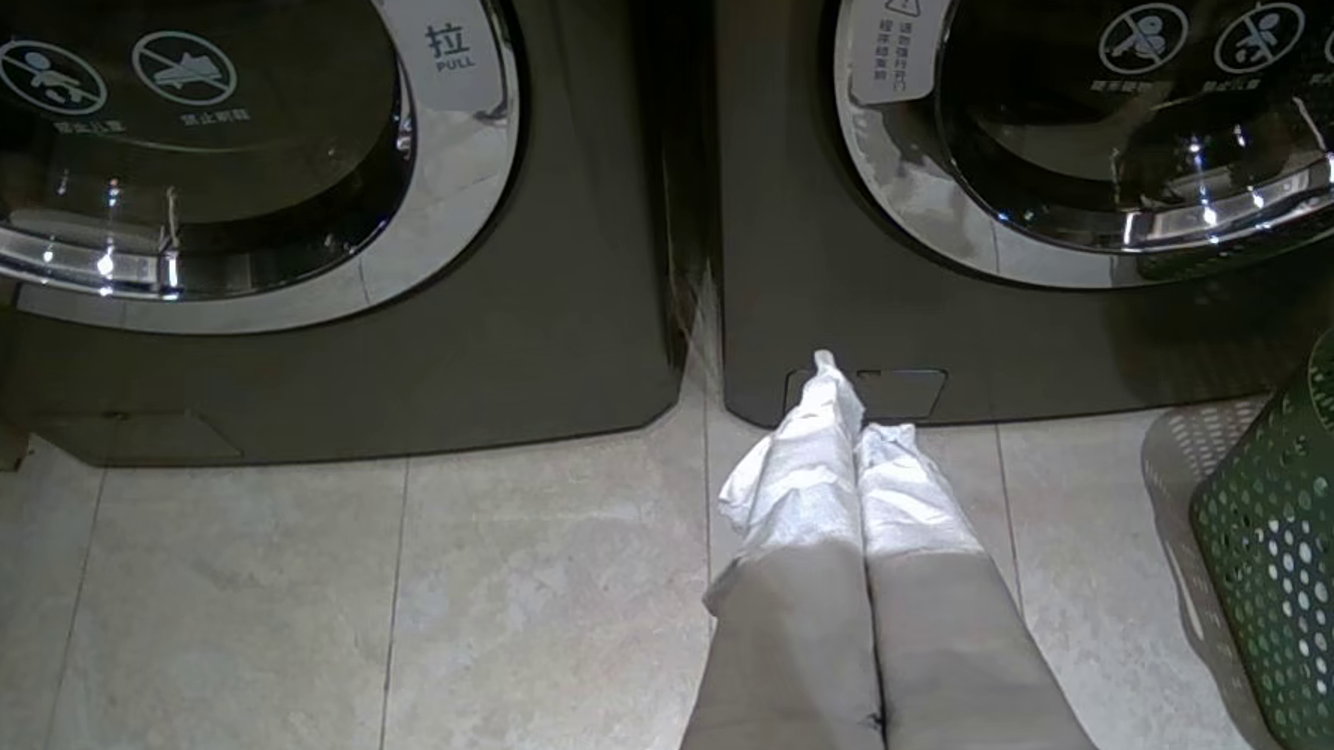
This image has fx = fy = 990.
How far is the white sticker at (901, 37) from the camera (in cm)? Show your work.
Physical size ≈ 5.3 cm
Opposite edges: (853, 28), (937, 45)
Size in the image = √((937 - 853)² + (45 - 28)²) = 86 px
Distance = focal length × physical size / size in the image = 990 × 5.3 / 86 = 61.0 cm
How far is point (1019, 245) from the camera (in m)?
0.778
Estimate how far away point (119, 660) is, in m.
1.038
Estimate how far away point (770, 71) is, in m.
0.634
